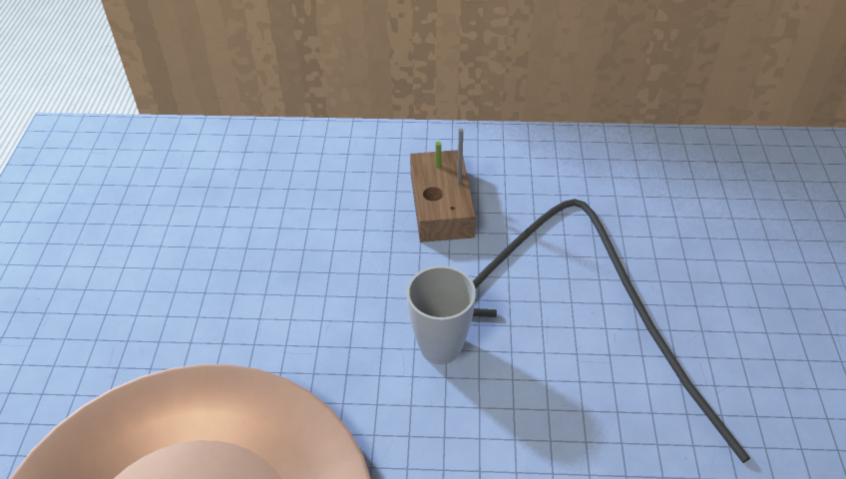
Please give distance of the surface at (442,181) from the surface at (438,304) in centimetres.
14.9
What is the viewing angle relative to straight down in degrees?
43
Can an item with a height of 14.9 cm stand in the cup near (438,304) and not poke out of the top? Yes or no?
No
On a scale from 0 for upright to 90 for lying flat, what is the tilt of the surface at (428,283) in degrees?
4
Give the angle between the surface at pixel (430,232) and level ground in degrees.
90
